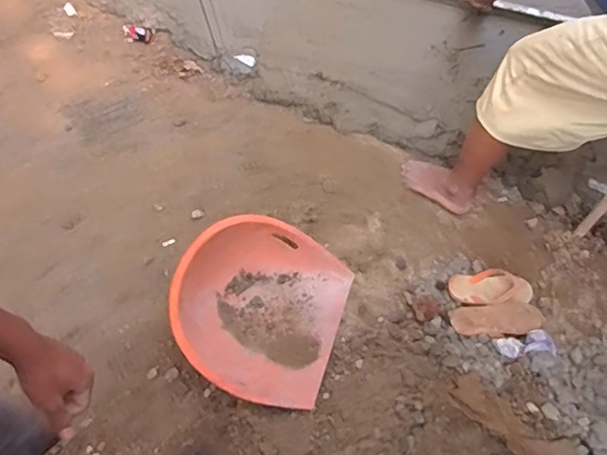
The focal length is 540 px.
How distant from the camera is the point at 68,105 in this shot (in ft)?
5.654

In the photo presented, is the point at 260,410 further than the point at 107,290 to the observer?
No

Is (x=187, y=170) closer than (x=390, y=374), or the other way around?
(x=390, y=374)

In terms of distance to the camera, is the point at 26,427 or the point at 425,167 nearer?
the point at 26,427

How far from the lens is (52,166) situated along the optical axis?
1.604 meters

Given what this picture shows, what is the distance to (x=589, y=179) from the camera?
63.20 inches

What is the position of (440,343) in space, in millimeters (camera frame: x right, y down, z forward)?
(333, 282, 1307)

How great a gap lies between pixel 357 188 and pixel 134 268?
665mm

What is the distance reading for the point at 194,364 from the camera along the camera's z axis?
1.232 metres

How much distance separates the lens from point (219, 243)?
1.383 meters

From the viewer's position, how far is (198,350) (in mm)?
1287

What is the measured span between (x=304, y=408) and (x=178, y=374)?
1.075ft

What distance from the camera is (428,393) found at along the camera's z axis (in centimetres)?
127.5

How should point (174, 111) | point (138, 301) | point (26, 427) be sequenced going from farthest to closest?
point (174, 111)
point (138, 301)
point (26, 427)

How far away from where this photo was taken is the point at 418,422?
1.261 m

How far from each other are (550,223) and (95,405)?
1.304 m

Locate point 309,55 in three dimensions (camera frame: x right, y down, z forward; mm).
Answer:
(20, -578, 1802)

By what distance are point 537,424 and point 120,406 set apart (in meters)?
0.943

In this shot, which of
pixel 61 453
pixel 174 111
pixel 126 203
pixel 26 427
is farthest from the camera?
pixel 174 111

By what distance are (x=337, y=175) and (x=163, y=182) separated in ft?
1.690

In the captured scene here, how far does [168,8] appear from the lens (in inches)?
75.66

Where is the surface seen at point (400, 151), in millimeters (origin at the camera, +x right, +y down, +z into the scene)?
(299, -236, 1668)

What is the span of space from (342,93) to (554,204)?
0.727m
